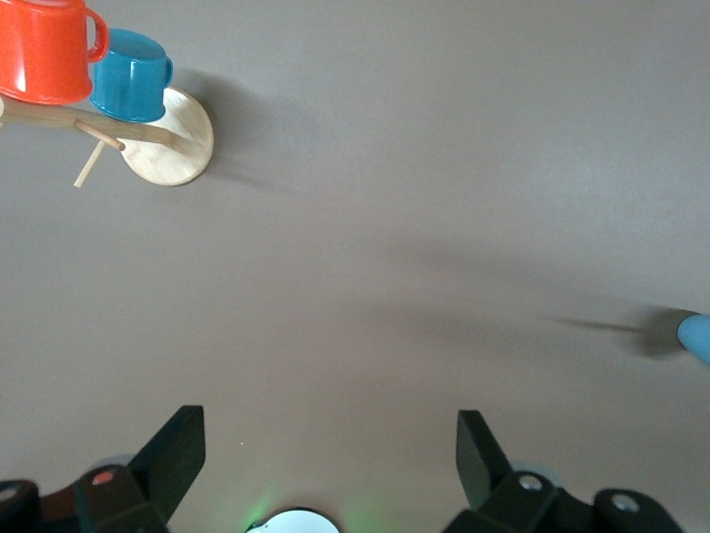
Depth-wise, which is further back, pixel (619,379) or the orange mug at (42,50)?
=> I think pixel (619,379).
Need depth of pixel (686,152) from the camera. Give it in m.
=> Approximately 0.590 m.
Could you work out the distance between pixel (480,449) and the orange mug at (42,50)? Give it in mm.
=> Estimated: 381 mm.
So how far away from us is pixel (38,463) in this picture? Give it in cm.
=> Around 70.7 cm.
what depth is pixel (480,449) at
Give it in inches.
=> About 4.9 in.
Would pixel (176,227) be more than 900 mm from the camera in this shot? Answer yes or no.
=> no
